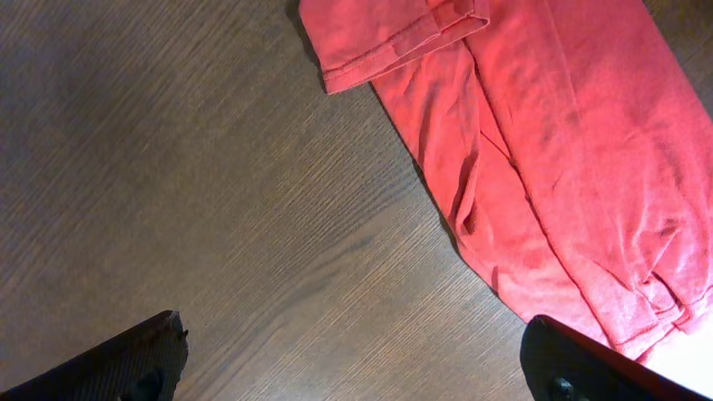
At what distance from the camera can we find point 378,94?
25.8 centimetres

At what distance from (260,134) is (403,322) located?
18.9 cm

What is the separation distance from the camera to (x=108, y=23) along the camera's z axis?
0.244 metres

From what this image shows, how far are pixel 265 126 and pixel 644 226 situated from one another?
0.304m

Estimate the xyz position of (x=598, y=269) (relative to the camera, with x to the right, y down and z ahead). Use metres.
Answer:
(0.202, 0.057, 0.294)

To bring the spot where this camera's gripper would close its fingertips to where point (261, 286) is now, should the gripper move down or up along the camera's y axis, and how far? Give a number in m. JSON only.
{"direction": "down", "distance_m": 0.035}

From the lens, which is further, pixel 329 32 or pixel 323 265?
pixel 323 265

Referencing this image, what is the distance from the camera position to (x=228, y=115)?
26.0 cm

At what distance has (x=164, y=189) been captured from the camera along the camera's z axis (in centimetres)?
26.8

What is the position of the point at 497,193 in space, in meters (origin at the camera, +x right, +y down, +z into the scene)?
(0.110, -0.004, 0.275)

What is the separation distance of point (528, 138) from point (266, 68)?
0.647 feet

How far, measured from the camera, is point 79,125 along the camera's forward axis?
0.256 meters

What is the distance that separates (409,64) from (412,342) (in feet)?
0.729

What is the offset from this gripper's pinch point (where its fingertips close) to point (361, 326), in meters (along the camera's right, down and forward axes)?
(0.007, 0.071, 0.204)

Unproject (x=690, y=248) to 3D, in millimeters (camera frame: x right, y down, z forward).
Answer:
(271, 40, 289)

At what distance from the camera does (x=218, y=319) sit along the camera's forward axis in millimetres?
291

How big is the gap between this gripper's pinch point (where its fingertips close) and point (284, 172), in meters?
0.191

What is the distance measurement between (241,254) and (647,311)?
342mm

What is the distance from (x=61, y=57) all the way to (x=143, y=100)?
59 mm

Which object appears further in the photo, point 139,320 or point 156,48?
point 139,320

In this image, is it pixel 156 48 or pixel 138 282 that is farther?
pixel 138 282

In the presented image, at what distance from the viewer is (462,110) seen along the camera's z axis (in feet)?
0.857

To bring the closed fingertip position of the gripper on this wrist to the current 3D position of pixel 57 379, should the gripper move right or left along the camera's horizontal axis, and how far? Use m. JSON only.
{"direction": "left", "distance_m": 0.049}

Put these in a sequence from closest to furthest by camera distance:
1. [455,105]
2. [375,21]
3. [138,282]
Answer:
1. [375,21]
2. [455,105]
3. [138,282]

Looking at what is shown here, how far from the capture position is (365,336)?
301 millimetres

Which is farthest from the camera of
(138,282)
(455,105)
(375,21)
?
(138,282)

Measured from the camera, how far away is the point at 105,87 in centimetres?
25.1
